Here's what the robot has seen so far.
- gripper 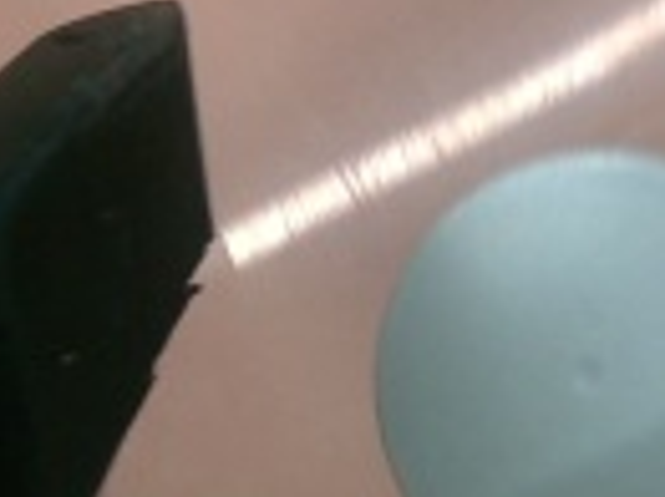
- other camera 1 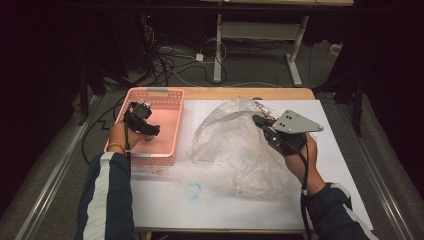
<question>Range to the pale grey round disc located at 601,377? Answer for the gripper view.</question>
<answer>Estimated at 9.4 centimeters.</answer>
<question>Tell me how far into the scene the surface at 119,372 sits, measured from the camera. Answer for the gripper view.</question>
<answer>Estimated at 9.0 centimeters.</answer>
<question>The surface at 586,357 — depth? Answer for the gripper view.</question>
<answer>About 9.5 centimeters from the camera.</answer>
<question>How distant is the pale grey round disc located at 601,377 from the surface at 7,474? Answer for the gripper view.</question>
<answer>Best guess: 4.6 centimeters.</answer>
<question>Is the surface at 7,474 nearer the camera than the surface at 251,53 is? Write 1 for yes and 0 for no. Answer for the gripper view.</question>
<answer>1</answer>
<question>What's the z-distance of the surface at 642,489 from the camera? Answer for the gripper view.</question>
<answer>I'd say 9.2 centimeters.</answer>
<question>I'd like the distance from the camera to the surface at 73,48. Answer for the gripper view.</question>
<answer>The surface at 73,48 sits about 9.8 centimeters away.</answer>
